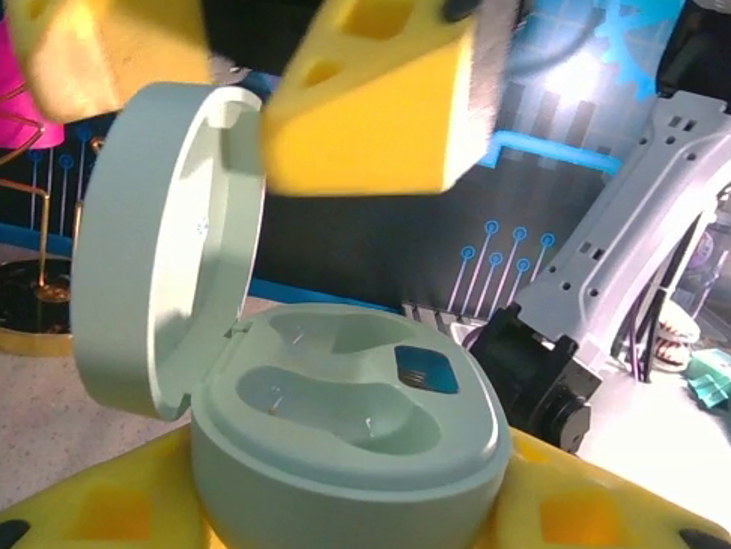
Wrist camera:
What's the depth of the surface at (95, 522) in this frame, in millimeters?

69 millimeters

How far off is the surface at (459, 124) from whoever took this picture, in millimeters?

105 millimeters

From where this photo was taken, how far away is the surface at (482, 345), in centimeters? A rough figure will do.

42 centimeters

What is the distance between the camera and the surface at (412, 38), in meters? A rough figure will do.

0.09 meters

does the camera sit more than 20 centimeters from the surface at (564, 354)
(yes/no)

yes

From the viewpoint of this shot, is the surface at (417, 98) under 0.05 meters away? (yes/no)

no

